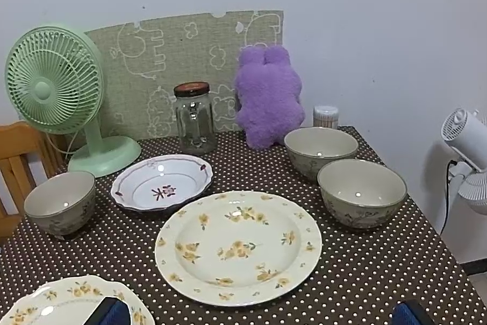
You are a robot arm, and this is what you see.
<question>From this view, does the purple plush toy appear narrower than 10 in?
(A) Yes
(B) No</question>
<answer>(A)</answer>
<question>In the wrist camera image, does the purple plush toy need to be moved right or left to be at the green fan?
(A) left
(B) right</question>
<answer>(A)</answer>
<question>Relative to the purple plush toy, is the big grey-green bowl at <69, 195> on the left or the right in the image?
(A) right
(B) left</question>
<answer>(B)</answer>
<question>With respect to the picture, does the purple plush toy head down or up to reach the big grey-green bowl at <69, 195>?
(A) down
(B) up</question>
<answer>(A)</answer>
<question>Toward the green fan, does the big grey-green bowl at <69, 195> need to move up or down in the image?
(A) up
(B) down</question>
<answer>(A)</answer>
